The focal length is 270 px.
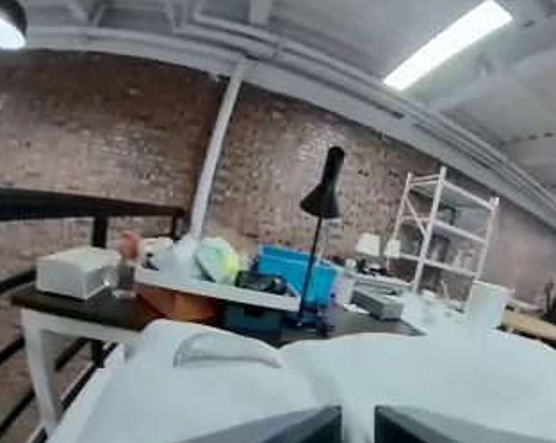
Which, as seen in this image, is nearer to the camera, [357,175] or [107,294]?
[107,294]

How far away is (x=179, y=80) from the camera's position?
9.089ft

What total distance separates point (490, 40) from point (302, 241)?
2631 mm

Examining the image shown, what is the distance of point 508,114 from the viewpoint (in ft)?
7.753

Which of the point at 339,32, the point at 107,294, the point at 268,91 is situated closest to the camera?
the point at 107,294

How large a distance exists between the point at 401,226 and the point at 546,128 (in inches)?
86.22

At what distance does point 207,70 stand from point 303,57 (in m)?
0.983

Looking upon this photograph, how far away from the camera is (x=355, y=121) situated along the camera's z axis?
9.770ft

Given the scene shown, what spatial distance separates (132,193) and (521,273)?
5.570 metres

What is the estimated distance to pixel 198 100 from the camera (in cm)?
279.2

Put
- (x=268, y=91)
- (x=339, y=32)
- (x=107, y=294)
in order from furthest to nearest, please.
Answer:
1. (x=268, y=91)
2. (x=339, y=32)
3. (x=107, y=294)

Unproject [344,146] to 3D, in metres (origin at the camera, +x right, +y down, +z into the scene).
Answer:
(0.715, -0.855, 2.968)

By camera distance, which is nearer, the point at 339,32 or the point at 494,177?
the point at 339,32

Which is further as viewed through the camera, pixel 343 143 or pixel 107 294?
pixel 343 143

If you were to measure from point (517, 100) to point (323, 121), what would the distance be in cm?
212.9

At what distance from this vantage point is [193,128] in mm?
2788

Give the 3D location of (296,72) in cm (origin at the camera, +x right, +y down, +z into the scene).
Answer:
(14.1, -163.0, 286.3)

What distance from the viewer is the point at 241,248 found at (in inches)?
41.11

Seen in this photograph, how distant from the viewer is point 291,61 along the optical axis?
100.17 inches

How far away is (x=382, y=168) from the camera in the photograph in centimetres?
301.7

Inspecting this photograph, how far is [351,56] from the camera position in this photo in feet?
8.876

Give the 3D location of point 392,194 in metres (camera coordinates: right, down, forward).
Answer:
(1.339, -0.355, 3.028)

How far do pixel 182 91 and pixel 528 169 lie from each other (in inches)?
189.98
